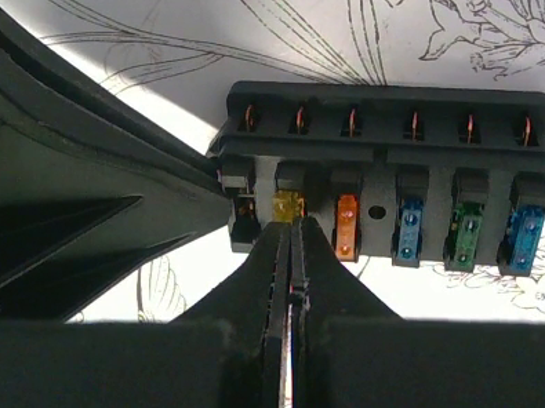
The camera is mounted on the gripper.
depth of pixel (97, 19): 163 mm.
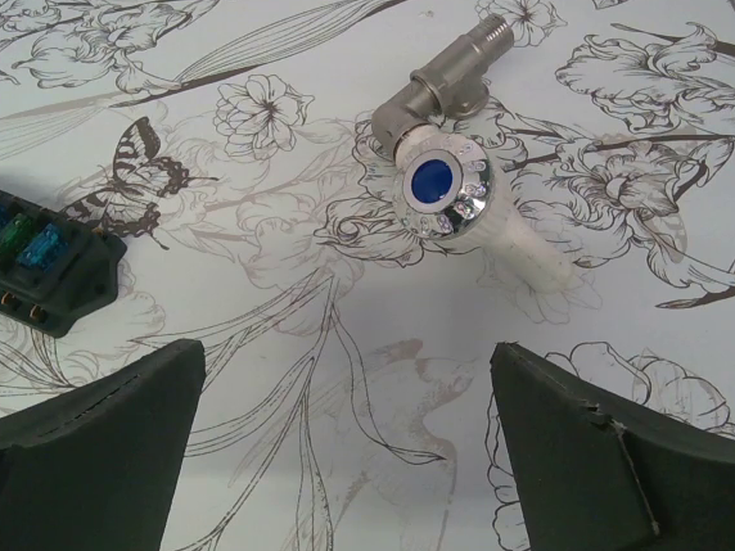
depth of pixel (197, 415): 201 mm.
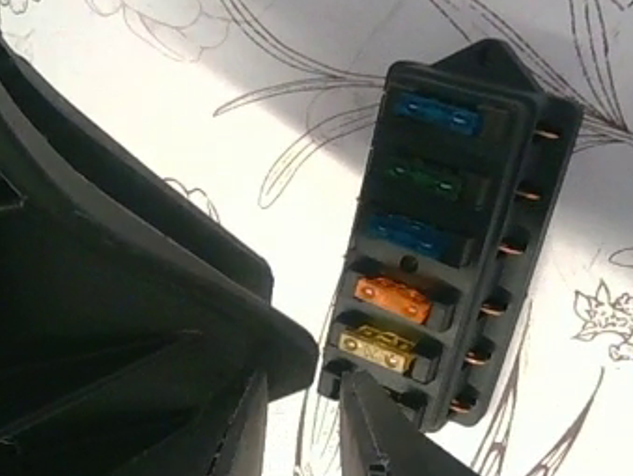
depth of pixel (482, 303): 188 mm.
